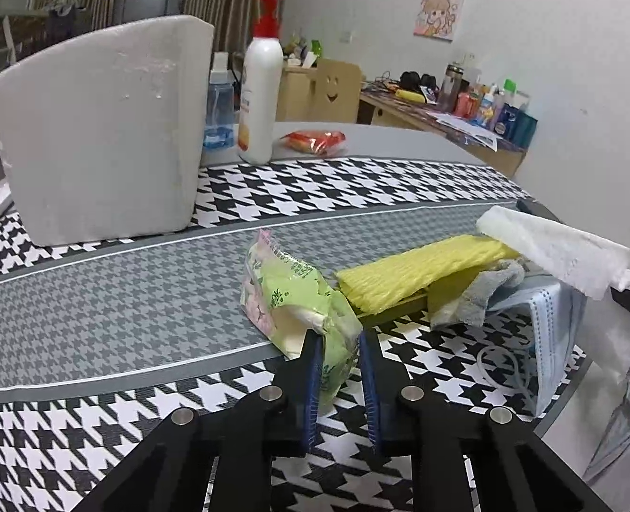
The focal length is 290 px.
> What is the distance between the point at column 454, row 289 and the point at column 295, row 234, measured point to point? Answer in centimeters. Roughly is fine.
Estimated: 13 cm.
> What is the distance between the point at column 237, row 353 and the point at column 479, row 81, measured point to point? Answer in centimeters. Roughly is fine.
Estimated: 143 cm.
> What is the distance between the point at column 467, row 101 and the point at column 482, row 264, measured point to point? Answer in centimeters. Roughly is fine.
Estimated: 118 cm.
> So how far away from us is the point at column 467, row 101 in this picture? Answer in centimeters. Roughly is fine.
The depth is 97 cm.
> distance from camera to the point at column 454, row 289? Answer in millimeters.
I'd estimate 155 mm.
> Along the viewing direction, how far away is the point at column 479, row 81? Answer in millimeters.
I'd estimate 992 mm.
